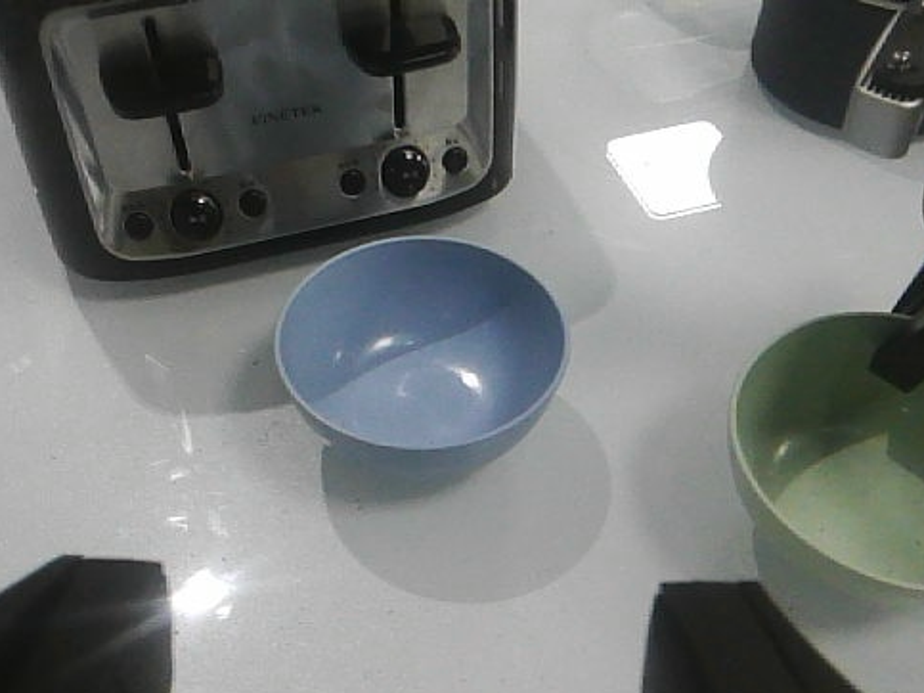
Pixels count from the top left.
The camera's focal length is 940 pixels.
Does a 5.6 centimetres opening suffice to grasp the blue bowl @ <423, 349> across its width? Reply YES or NO.
NO
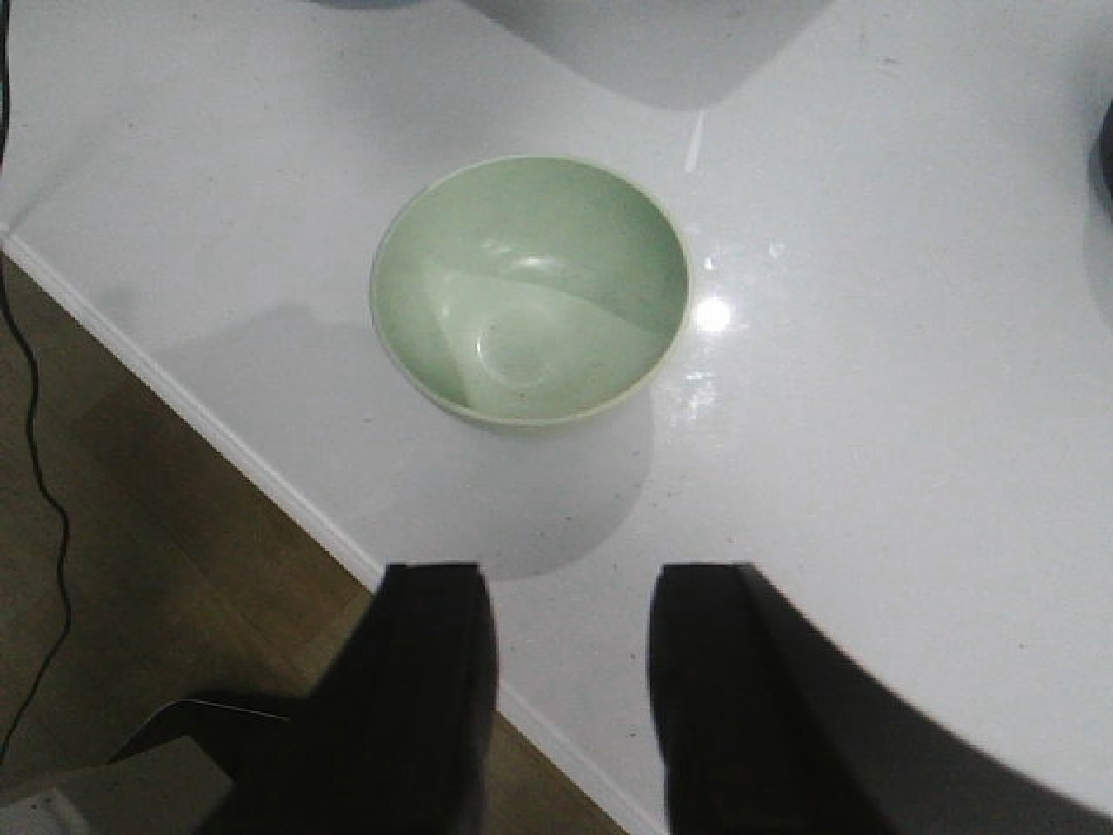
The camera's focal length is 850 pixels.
Does a 8.4 centimetres opening suffice to grasp the green bowl across its width? Reply YES or NO.
NO
